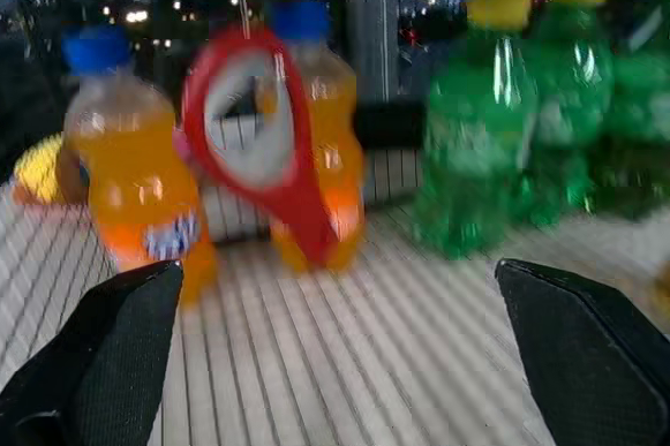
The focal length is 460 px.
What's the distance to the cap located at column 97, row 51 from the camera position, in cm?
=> About 22.1 centimeters
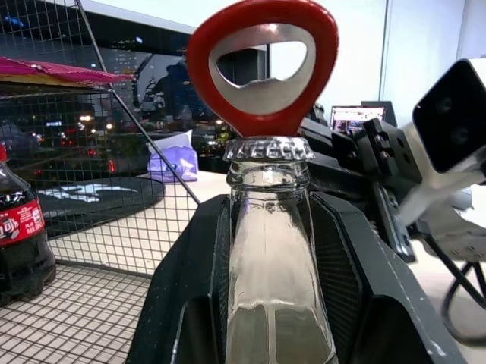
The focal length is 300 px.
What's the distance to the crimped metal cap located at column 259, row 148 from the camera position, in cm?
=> About 8.0 centimeters
